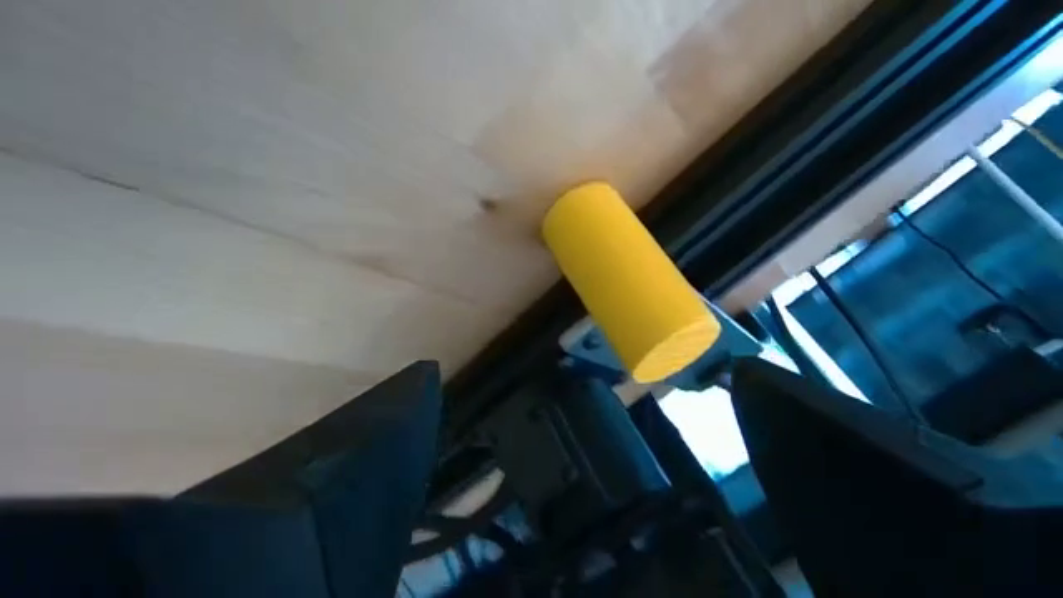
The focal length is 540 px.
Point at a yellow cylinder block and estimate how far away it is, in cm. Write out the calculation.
Location: (630, 281)
Edge pixels: (565, 195), (687, 365)
Apparent span = √((687 - 565)² + (365 - 195)²) = 209 px
Physical span ≈ 6.9 cm
Depth = focal length · physical span / apparent span = 540 · 6.9 / 209 = 17.8 cm
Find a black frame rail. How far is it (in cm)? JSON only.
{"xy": [781, 117], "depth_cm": 19.2}
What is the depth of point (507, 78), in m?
0.14
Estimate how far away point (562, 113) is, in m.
0.15
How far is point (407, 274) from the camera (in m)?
0.18
